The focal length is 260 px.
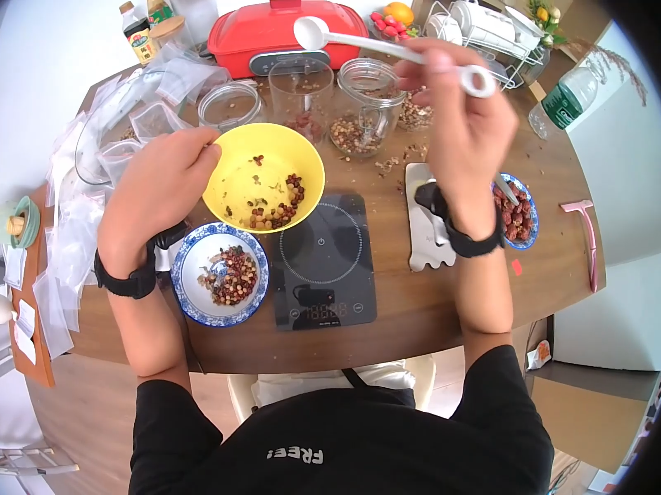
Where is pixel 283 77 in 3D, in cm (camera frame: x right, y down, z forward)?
(-8.7, -36.0, 44.0)

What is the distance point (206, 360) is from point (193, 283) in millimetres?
131

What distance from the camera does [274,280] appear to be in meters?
0.35

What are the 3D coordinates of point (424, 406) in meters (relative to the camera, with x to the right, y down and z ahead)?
(0.258, 0.409, 0.539)

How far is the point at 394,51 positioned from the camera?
0.14 metres

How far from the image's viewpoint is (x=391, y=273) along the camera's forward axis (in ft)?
1.24

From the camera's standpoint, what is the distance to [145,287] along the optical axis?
17.4 cm

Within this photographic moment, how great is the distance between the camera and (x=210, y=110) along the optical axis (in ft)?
1.38

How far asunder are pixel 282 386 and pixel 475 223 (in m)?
0.44

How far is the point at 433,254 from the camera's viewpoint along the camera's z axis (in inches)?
15.65

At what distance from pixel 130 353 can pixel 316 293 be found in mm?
262

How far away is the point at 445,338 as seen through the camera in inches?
14.97

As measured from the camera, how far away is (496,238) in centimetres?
19.9

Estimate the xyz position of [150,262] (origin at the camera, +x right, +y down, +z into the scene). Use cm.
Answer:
(-15.4, 1.2, 17.9)

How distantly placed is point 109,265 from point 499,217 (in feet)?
1.11

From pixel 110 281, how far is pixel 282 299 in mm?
231

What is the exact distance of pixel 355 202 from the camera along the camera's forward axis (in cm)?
38.3
